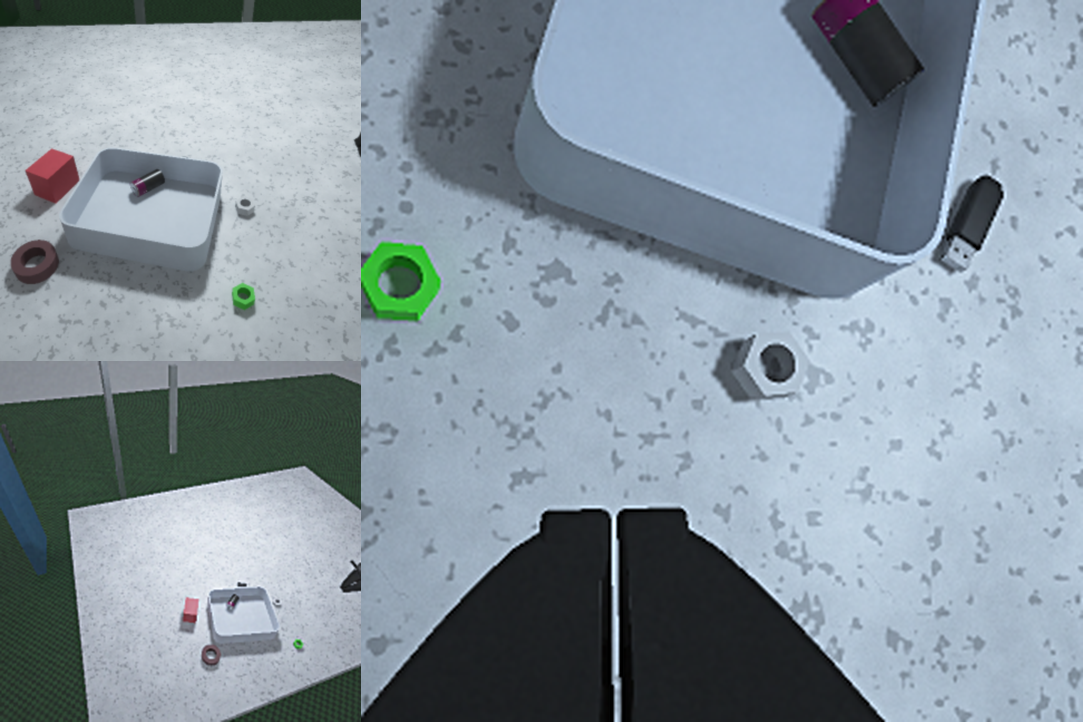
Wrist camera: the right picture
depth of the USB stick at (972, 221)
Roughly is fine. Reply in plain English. I'd estimate 405 millimeters.
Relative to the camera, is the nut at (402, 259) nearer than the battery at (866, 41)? yep
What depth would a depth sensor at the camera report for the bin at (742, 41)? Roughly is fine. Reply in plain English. 387 millimeters.
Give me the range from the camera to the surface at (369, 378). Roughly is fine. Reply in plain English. 302 millimeters from the camera.
